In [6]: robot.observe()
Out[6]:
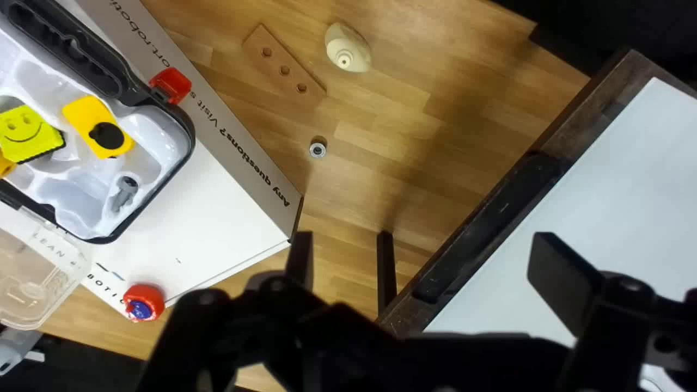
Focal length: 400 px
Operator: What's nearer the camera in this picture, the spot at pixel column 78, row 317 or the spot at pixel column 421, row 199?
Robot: the spot at pixel column 421, row 199
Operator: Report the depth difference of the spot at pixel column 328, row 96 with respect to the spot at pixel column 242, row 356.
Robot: approximately 413mm
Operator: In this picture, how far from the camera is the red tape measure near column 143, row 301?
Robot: approximately 574mm
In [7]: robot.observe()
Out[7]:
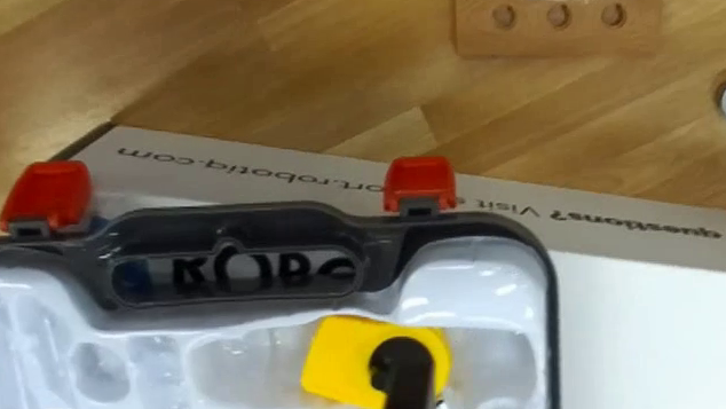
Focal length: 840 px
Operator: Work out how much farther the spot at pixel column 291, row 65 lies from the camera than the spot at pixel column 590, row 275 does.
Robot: approximately 94mm
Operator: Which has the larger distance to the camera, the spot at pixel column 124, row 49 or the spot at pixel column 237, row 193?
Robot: the spot at pixel column 124, row 49
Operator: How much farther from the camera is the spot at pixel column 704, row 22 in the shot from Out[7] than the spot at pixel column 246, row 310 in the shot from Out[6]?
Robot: 344mm
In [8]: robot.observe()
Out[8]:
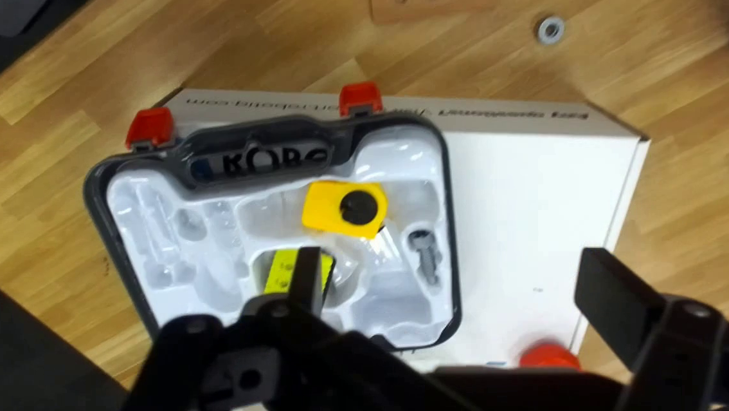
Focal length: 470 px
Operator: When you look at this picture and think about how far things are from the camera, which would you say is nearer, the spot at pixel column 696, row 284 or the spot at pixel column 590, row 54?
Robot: the spot at pixel column 590, row 54
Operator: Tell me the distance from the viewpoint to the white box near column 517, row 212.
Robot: approximately 420mm
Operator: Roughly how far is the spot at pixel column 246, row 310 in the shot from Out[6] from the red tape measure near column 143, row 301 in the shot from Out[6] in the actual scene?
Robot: approximately 545mm
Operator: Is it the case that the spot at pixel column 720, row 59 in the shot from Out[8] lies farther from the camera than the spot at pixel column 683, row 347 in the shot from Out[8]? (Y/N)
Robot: Y
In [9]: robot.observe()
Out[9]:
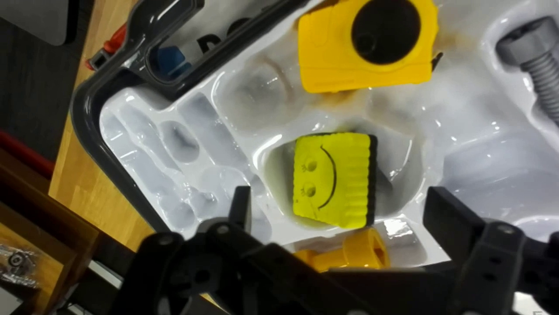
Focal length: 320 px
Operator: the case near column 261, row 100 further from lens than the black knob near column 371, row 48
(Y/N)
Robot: Y
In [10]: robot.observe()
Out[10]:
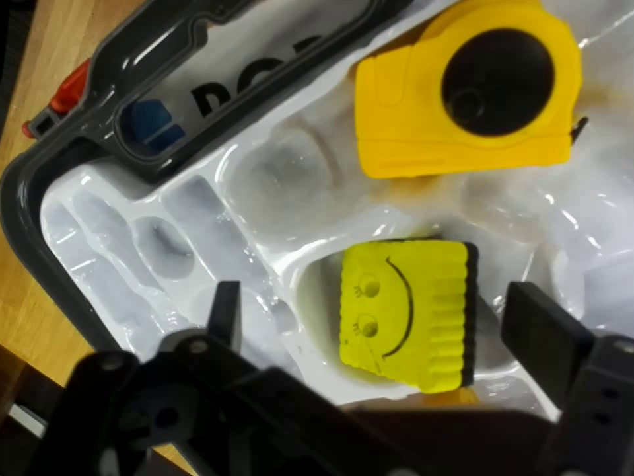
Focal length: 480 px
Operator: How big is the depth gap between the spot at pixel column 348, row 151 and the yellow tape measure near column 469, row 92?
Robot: approximately 32mm
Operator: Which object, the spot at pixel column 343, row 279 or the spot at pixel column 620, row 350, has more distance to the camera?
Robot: the spot at pixel column 343, row 279
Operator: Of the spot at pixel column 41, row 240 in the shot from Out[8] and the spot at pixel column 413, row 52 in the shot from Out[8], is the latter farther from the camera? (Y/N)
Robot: N
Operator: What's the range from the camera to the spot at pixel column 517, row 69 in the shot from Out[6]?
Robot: approximately 493mm
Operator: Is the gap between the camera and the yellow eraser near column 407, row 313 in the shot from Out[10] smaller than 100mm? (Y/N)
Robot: N
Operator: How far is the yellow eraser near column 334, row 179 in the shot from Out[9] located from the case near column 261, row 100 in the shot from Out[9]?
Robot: approximately 59mm
